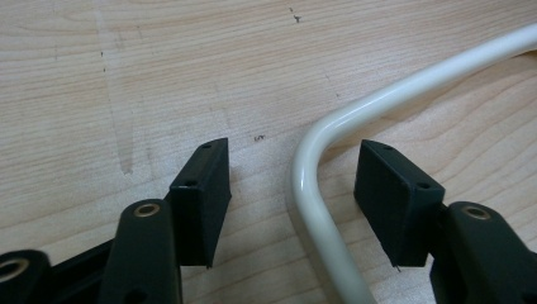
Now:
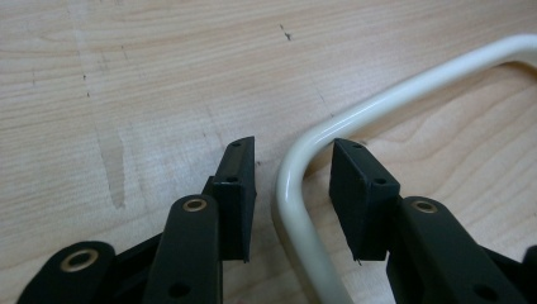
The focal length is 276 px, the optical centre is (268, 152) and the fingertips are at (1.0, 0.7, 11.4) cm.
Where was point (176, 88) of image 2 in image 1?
[187, 65]
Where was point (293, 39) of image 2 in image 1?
[302, 22]
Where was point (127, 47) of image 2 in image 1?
[142, 27]
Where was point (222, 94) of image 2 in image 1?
[230, 71]
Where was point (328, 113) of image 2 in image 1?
[334, 92]
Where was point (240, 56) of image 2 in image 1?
[249, 36]
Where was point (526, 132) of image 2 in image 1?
out of view
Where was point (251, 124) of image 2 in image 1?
[257, 101]
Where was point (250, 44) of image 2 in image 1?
[259, 26]
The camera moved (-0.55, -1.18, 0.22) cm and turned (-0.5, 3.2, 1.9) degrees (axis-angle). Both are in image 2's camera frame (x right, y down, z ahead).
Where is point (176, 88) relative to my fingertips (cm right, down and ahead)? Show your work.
Same point in image 1: (187, 65)
Lens distortion: small
Without the rotation = (187, 65) rotated by (0.5, -3.2, -1.9) degrees = (167, 64)
Shift in y = 64 - 88 = -24 px
Pixels from centre = 64 - 152 = -88 px
Depth = (focal length * move down - pixels from centre * move ahead) / shift = (276 * (-1.18) - (-88) * 0.22) / (-24) = (-325.68 - (-19.36)) / (-24) = -306.32 / (-24) = 12.8 cm
Right of the camera = (x - centre x) * depth / focal length = (176 - 268) * 12.8 / 276 = -4.3 cm
Down from the camera = (y - centre y) * depth / focal length = (88 - 152) * 12.8 / 276 = -3.0 cm
From the fingertips = (right, down, depth) - fingertips = (-4.3, -3.0, 12.8) - (1.0, 0.7, 11.4) = (-5.3, -3.7, 1.4) cm
Is that point where the fingertips would close? no
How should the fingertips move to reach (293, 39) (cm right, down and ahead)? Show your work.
Same point in image 1: (302, 22)
Lens distortion: small
Without the rotation = (302, 22) rotated by (0.5, -3.2, -1.9) degrees = (282, 19)
Shift in y = 19 - 39 = -20 px
Pixels from centre = 19 - 152 = -133 px
Depth = (focal length * move down - pixels from centre * move ahead) / shift = (276 * (-1.18) - (-133) * 0.22) / (-20) = (-325.68 - (-29.26)) / (-20) = -296.42 / (-20) = 14.8 cm
Right of the camera = (x - centre x) * depth / focal length = (293 - 268) * 14.8 / 276 = 1.3 cm
Down from the camera = (y - centre y) * depth / focal length = (39 - 152) * 14.8 / 276 = -6.1 cm
From the fingertips = (right, down, depth) - fingertips = (1.3, -6.1, 14.8) - (1.0, 0.7, 11.4) = (0.3, -6.8, 3.4) cm
Is that point where the fingertips would close? no
